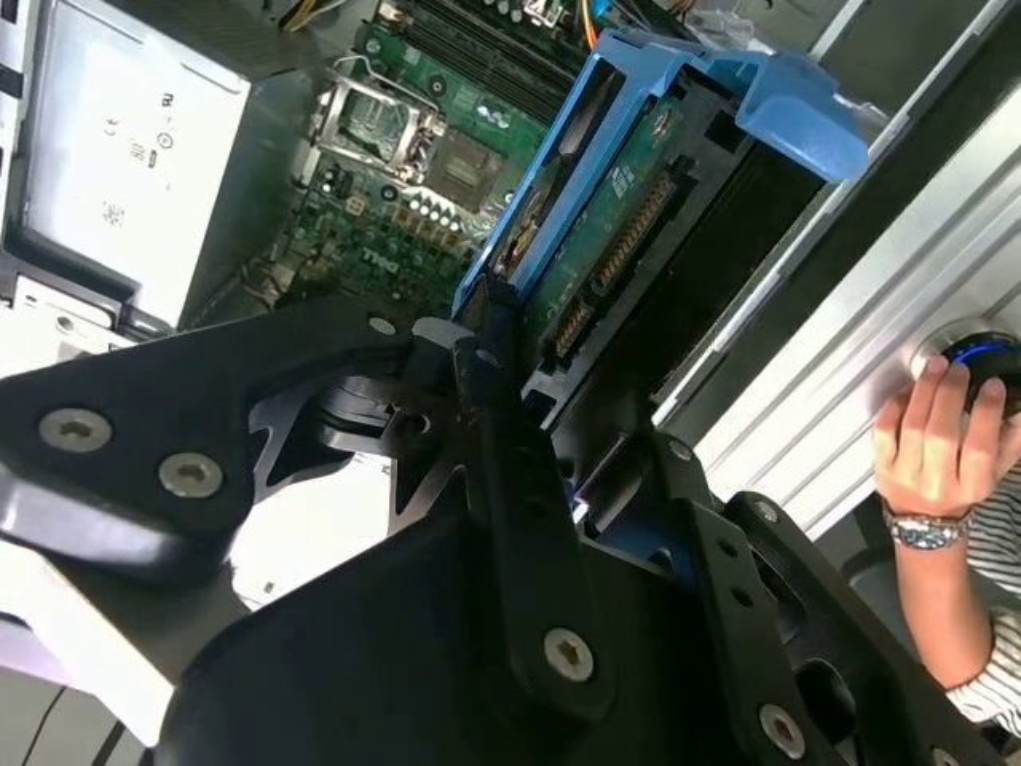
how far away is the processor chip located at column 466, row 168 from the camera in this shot approx. 40.8 cm
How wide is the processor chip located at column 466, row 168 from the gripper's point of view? approx. 4.1 cm
